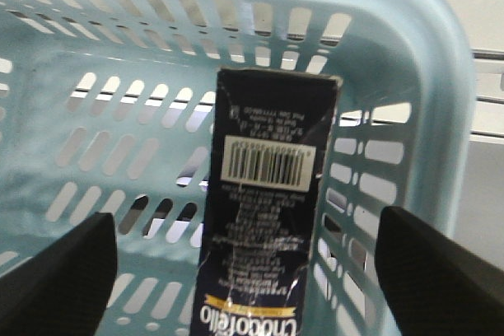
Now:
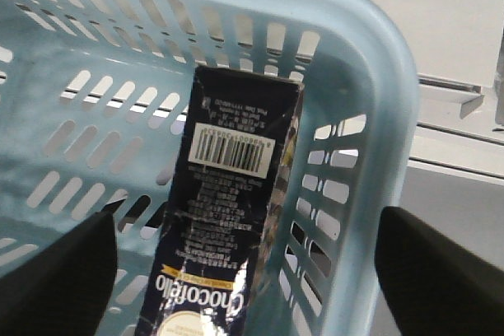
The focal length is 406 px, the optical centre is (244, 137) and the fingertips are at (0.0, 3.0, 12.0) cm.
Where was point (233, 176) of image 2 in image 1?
[273, 193]
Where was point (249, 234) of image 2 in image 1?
[295, 254]
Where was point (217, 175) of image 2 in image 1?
[255, 194]
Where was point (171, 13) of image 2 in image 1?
[180, 7]
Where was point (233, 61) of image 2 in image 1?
[248, 50]
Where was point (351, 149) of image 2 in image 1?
[393, 142]
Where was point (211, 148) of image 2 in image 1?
[245, 164]
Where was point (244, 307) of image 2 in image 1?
[297, 333]
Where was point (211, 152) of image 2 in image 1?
[246, 168]
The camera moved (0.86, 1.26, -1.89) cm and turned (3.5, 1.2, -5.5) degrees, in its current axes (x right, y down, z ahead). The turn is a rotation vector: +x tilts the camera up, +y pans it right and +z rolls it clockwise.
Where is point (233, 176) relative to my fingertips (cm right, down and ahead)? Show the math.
In image 1: (273, 193)
Lens distortion: small
Without the rotation = (273, 193) rotated by (-3.5, -1.2, 5.5) degrees = (258, 221)
Disparity in y = 221 - 176 = 45 px
Pixels from centre = 221 - 137 = 84 px
Depth = (focal length * move down - pixels from centre * move ahead) / disparity = (406 * 1.26 - 84 * (-1.89)) / 45 = (511.56 - (-158.76)) / 45 = 670.32 / 45 = 14.9 cm
Right of the camera = (x - centre x) * depth / focal length = (233 - 244) * 14.9 / 406 = -0.4 cm
Down from the camera = (y - centre y) * depth / focal length = (176 - 137) * 14.9 / 406 = 1.4 cm
Offset = (right, down, depth) - fingertips = (-0.4, 1.4, 14.9) - (0.0, 3.0, 12.0) = (-0.4, -1.6, 2.9) cm
Would closing now pinch that exact spot? no
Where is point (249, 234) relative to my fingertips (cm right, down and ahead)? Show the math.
In image 1: (295, 254)
Lens distortion: small
Without the rotation = (295, 254) rotated by (-3.5, -1.2, 5.5) degrees = (274, 285)
Disparity in y = 285 - 234 = 51 px
Pixels from centre = 285 - 137 = 148 px
Depth = (focal length * move down - pixels from centre * move ahead) / disparity = (406 * 1.26 - 148 * (-1.89)) / 51 = (511.56 - (-279.72)) / 51 = 791.28 / 51 = 15.5 cm
Right of the camera = (x - centre x) * depth / focal length = (249 - 244) * 15.5 / 406 = 0.2 cm
Down from the camera = (y - centre y) * depth / focal length = (234 - 137) * 15.5 / 406 = 3.7 cm
Offset = (right, down, depth) - fingertips = (0.2, 3.7, 15.5) - (0.0, 3.0, 12.0) = (0.2, 0.7, 3.5) cm
Would closing now pinch that exact spot? no
